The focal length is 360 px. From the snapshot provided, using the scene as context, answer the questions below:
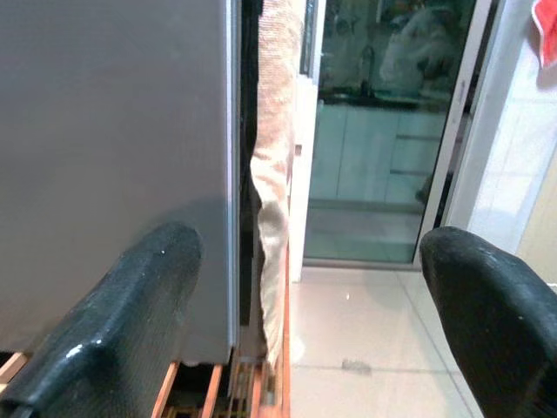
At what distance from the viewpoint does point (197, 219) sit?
0.935 feet

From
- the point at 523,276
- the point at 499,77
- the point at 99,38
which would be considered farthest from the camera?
the point at 499,77

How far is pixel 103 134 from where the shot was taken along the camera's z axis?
0.260m

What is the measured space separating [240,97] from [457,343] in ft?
0.725

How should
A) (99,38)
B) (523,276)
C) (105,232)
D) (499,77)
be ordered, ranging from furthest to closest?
(499,77), (105,232), (99,38), (523,276)

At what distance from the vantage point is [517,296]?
2.57 inches

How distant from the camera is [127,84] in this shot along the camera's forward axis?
9.63 inches

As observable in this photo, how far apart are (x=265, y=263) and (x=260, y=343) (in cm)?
9.6

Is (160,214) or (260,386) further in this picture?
(260,386)

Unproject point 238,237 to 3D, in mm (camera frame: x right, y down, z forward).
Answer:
(-37, 21, 303)

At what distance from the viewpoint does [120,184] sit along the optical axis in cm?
27.6

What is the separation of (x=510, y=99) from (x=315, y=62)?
66.5cm

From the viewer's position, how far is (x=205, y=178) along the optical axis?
27.2 centimetres

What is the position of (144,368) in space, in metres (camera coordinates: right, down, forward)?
(-0.026, 0.029, 0.067)

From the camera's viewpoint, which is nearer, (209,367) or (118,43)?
(118,43)

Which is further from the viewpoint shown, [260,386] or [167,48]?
[260,386]

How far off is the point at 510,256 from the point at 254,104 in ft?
0.749

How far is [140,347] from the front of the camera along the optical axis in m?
0.064

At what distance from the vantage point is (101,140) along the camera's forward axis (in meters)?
0.262

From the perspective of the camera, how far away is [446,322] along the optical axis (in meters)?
0.087

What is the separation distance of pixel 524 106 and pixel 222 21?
1.300 m

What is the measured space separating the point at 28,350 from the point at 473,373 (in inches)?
16.39

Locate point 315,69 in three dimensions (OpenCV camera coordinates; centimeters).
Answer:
(10.4, -45.1, 111.4)
